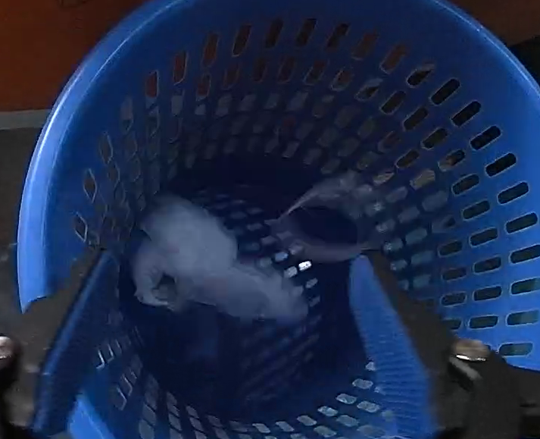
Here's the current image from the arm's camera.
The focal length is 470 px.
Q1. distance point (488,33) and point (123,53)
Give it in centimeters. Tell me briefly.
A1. The 3D distance between point (488,33) and point (123,53) comes to 18 centimetres.

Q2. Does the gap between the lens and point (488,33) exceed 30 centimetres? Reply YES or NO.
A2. NO

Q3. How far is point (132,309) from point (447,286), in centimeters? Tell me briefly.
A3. Between point (132,309) and point (447,286), the distance is 22 centimetres.

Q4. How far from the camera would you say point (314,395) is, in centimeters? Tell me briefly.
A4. In camera coordinates, point (314,395) has a depth of 35 centimetres.

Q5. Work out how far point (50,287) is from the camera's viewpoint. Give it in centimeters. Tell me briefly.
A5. Relative to the camera, point (50,287) sits at a depth of 13 centimetres.

